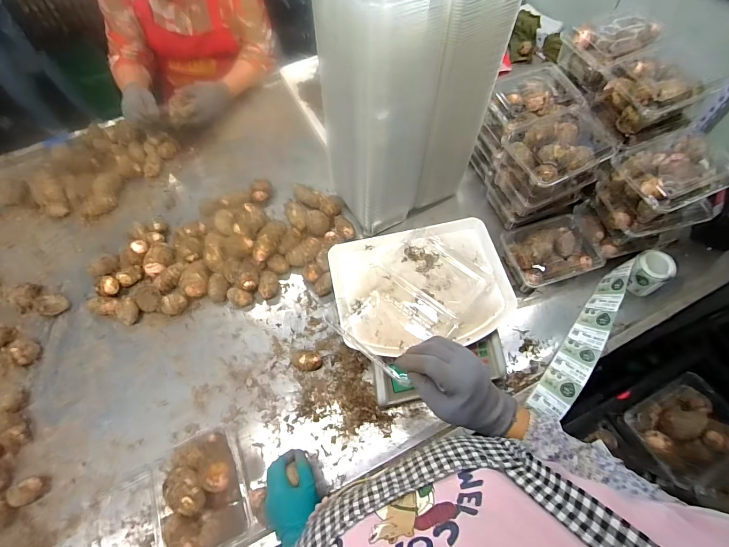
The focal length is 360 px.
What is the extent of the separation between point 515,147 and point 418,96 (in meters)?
0.229

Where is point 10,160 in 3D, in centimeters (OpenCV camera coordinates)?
(-96.3, -30.9, 99.8)

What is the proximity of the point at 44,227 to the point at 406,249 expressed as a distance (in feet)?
3.019

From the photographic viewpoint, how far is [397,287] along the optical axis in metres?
0.632

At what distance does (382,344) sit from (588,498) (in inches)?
14.87

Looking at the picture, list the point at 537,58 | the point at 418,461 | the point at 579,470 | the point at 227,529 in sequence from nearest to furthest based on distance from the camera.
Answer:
the point at 418,461 < the point at 579,470 < the point at 227,529 < the point at 537,58

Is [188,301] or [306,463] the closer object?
[306,463]

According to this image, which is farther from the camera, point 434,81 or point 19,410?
point 19,410

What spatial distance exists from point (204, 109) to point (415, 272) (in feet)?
2.497

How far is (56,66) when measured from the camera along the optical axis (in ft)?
6.627

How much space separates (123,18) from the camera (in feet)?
3.253

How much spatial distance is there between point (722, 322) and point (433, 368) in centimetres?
61.9

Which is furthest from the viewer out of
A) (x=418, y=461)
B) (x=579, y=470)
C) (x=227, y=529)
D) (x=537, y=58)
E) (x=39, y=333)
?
(x=537, y=58)

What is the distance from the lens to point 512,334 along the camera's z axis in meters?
0.717

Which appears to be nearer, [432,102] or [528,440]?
[528,440]

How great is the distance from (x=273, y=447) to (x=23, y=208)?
91.4cm

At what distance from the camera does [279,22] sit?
5.001 ft

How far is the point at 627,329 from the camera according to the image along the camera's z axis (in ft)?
2.150

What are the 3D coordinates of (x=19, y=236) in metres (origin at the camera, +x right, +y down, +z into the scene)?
(-0.857, -0.091, 0.911)

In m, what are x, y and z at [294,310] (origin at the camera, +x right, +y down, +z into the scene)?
(-0.147, 0.077, 0.759)

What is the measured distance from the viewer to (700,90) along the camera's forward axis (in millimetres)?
593

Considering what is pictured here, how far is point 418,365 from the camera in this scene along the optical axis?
0.411m

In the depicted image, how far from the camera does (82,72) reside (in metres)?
2.051
